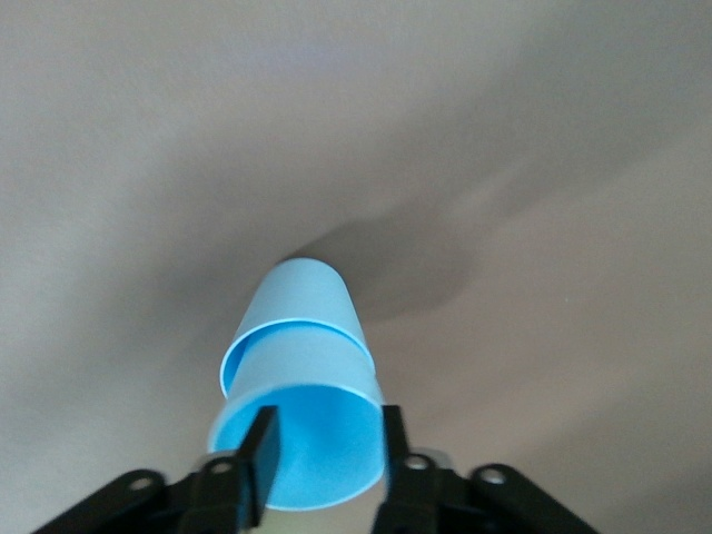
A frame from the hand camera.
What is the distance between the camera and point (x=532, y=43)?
It's roughly 22 cm from the lens.
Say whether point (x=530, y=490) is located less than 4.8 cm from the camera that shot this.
no
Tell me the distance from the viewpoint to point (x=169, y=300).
About 28 cm.
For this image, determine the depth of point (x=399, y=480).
Its depth is about 11 cm.
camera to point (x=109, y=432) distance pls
33 cm or so.
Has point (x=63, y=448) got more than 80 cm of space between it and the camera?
no
